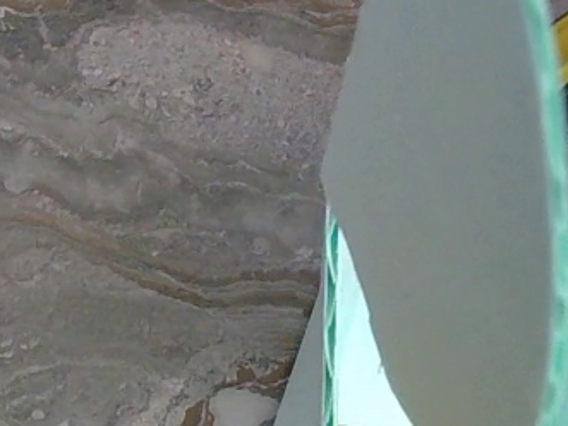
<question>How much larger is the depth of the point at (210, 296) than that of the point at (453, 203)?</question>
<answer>About 14.4 cm.</answer>
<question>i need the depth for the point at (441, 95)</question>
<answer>About 5.7 cm.</answer>
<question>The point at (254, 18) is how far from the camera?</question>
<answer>About 25.4 cm.</answer>
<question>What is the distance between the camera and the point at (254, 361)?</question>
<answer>About 20.0 cm.</answer>
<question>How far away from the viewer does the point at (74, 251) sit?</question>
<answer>About 19.1 cm.</answer>
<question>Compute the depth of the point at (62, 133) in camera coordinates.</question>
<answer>About 20.3 cm.</answer>
